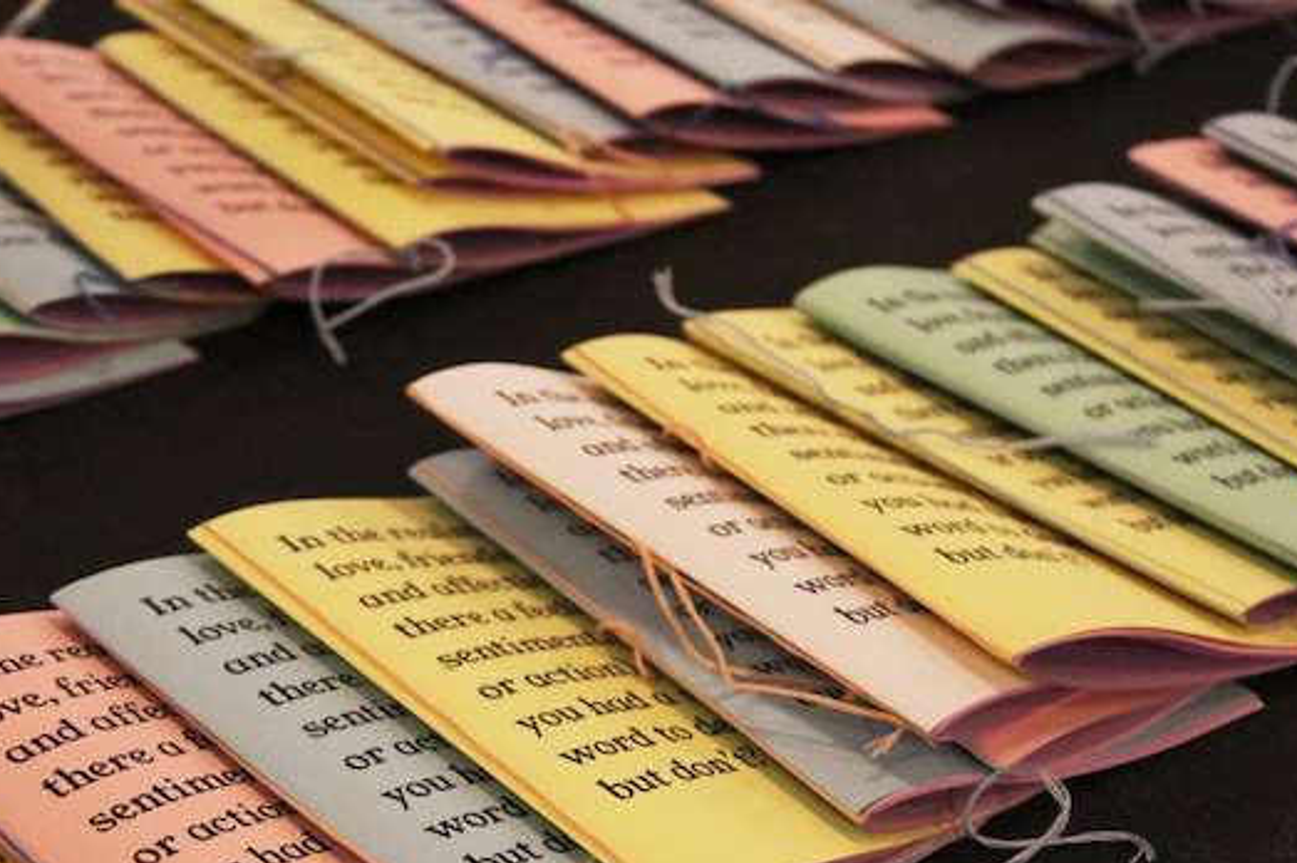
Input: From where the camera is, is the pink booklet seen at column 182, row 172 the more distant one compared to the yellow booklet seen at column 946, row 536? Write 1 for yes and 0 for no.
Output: 1
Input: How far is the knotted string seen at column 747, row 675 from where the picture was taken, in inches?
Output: Roughly 15.7 inches
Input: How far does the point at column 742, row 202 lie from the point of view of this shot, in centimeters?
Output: Roughly 58.0 centimeters
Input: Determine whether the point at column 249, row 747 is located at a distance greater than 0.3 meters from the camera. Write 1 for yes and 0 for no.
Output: 1
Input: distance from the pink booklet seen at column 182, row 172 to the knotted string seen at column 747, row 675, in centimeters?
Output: Roughly 20.8 centimeters
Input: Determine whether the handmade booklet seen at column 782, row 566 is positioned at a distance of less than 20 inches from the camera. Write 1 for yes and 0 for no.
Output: 1
